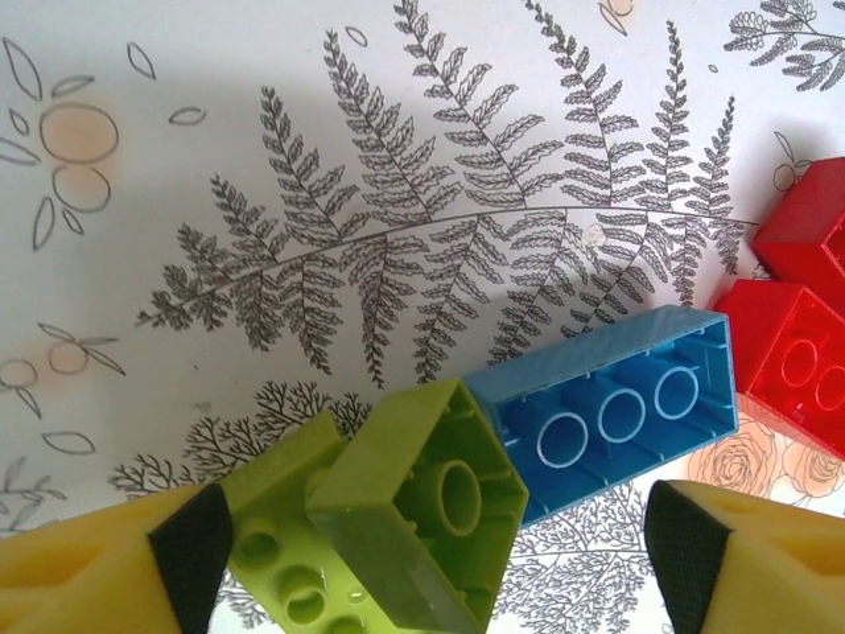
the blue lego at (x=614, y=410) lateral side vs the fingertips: right
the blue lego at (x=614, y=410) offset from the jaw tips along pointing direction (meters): 0.033
